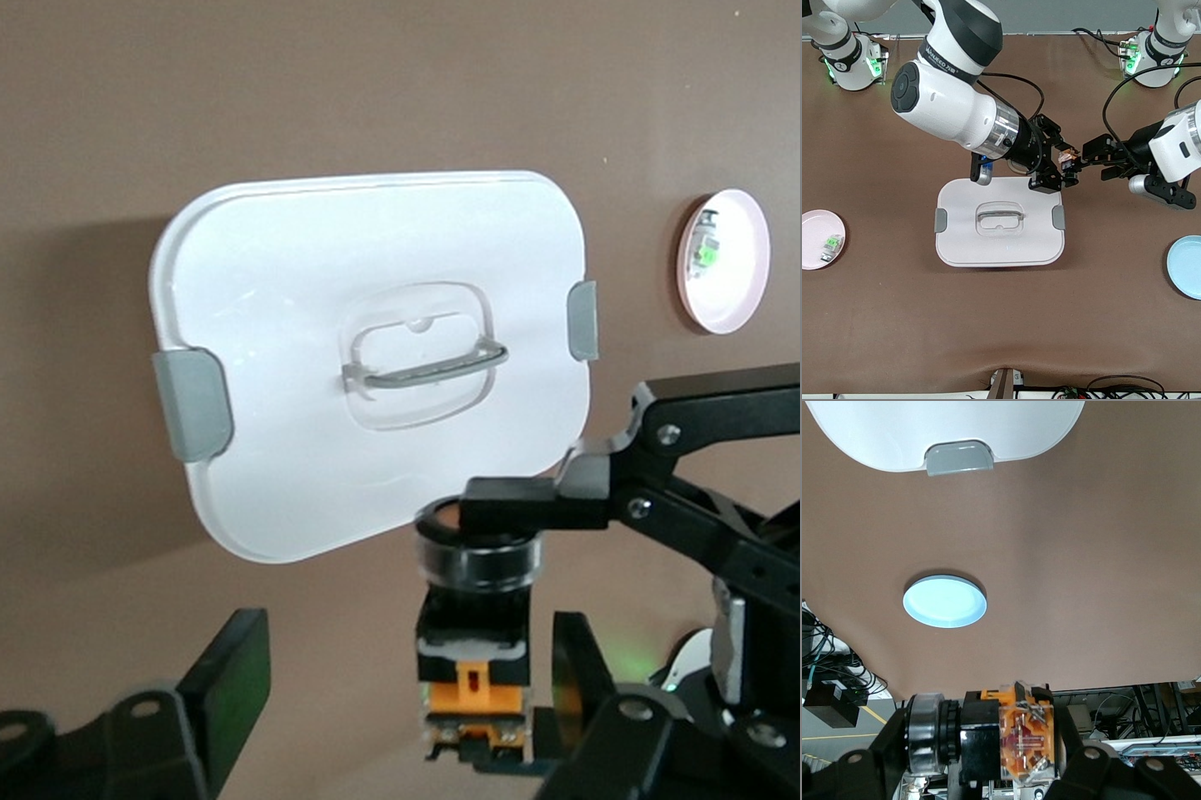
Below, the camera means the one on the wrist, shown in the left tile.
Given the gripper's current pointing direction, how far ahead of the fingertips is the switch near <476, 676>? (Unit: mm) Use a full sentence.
The forward distance from the fingertips along the gripper's axis to the switch near <476, 676> is 21 mm.

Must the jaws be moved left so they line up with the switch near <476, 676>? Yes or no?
no

